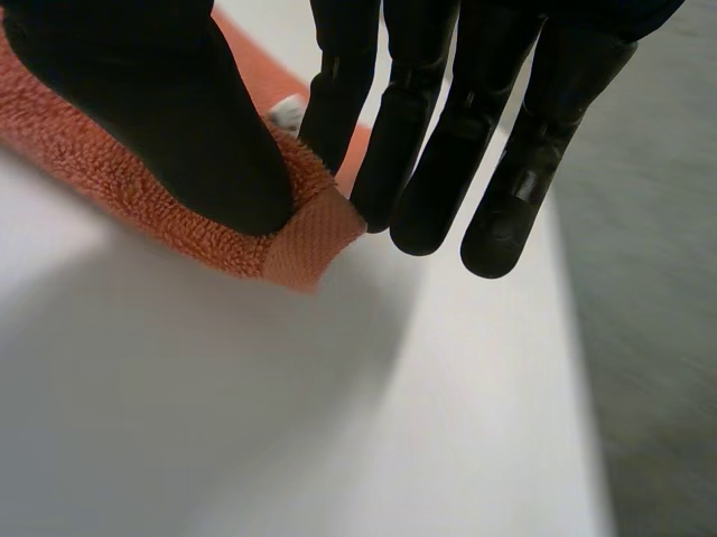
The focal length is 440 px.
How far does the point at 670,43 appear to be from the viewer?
1.665 ft

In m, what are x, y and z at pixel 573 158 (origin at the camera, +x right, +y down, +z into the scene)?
(0.300, -0.146, 0.602)

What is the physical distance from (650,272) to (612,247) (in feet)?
0.220

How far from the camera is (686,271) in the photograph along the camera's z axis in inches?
24.72

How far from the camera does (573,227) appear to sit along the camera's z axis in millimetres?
649

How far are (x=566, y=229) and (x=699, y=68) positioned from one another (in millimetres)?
245

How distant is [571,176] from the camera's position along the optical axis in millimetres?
614

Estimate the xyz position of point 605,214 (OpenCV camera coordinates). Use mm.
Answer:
(358, -72, 625)

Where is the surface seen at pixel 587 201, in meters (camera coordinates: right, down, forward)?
(0.332, -0.090, 0.625)

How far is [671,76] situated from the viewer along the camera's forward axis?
0.523m

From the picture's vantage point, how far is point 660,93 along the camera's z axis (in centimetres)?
53.5

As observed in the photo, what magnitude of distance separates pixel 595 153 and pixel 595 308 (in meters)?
0.252

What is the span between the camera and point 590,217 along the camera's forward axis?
63.4 cm

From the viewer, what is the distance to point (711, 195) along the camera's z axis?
57.0 cm

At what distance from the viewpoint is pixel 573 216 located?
0.641 metres

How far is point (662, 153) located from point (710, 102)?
7.2 cm
